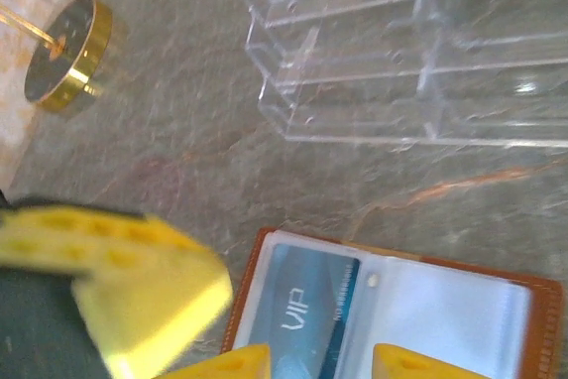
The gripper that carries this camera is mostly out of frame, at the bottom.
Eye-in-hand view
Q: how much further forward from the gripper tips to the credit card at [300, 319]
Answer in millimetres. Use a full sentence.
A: The fingertips would draw level with the credit card at [300, 319] after a forward move of 85 mm.
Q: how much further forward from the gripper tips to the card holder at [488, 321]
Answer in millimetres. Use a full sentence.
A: The fingertips would draw level with the card holder at [488, 321] after a forward move of 52 mm.
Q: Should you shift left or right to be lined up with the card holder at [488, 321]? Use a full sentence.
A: Horizontally, the card holder at [488, 321] is offset from the gripper to the right.
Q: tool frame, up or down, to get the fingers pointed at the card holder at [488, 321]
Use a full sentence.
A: In gripper coordinates, pointing straight at the card holder at [488, 321] requires the gripper to move down.
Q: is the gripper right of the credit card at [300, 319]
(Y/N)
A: Y
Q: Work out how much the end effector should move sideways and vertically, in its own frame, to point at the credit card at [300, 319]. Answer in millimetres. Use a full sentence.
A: Aligning the claw with the credit card at [300, 319] in the gripper frame takes 11 mm left and 60 mm down.
